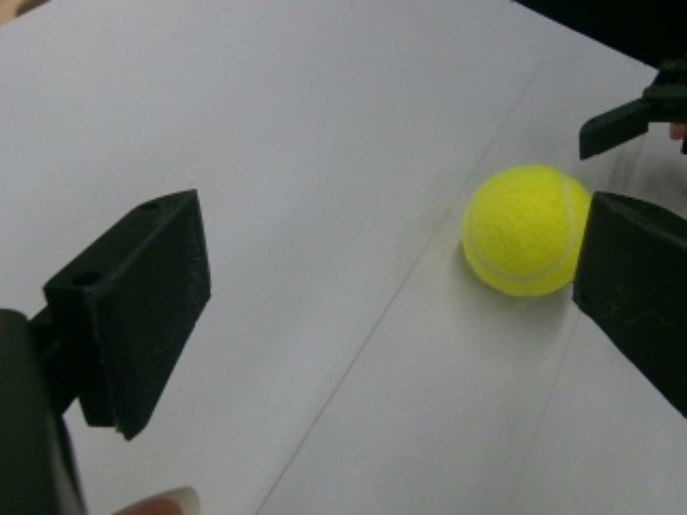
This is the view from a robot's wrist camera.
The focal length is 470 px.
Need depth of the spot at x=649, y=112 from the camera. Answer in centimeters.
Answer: Close to 25.9cm.
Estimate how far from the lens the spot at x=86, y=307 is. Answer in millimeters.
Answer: Estimated at 66mm.
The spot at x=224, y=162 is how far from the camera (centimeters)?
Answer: Somewhere near 27.2cm.
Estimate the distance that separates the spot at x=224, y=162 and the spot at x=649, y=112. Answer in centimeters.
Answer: Looks like 24.7cm.
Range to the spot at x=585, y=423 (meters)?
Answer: It's roughly 0.223m from the lens.
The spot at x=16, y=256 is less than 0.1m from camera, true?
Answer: no
